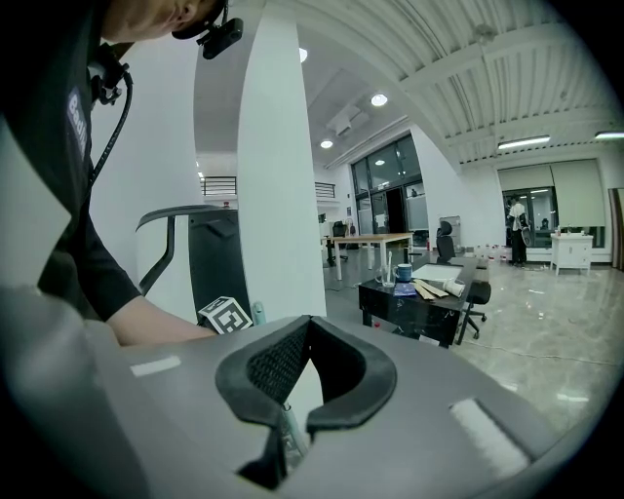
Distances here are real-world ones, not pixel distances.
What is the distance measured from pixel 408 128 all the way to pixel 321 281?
21.947 ft

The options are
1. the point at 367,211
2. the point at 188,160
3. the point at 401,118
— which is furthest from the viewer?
the point at 367,211

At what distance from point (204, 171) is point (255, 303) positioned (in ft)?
23.31

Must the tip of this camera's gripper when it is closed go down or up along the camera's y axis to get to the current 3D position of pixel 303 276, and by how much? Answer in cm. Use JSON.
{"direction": "down", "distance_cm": 3.6}

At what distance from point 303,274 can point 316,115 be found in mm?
6163

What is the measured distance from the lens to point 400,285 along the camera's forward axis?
63.8 centimetres

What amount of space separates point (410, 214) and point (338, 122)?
457.4cm

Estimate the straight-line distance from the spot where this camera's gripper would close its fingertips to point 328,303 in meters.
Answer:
1.86

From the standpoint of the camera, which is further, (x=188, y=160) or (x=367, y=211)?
(x=367, y=211)

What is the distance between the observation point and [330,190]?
7.13 metres

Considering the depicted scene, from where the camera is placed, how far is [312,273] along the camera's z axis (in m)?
0.41

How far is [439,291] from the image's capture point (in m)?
0.50

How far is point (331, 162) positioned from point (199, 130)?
6.28 meters

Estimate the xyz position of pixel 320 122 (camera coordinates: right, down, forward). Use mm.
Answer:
(253, -4660, 4723)

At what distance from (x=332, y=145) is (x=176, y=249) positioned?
750.5 centimetres

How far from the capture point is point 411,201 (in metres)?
4.99

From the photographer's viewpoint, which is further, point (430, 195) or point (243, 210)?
point (430, 195)

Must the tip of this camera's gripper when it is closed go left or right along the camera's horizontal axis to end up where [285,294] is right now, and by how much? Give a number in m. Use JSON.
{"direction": "left", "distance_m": 0.066}

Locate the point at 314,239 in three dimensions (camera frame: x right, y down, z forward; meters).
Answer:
(0.002, -0.011, 0.408)

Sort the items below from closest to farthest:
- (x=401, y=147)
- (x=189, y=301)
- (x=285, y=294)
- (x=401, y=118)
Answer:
1. (x=285, y=294)
2. (x=189, y=301)
3. (x=401, y=118)
4. (x=401, y=147)

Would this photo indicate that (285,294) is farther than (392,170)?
No

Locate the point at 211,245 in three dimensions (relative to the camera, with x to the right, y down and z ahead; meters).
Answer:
(-0.501, 0.009, 0.635)

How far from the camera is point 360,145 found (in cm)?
575.8

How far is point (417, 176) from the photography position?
179.15 inches

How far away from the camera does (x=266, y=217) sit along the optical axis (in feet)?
1.12

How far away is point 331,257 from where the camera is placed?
4.17 meters

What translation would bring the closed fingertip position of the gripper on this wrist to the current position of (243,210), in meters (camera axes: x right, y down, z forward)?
(-0.154, -0.129, 0.207)
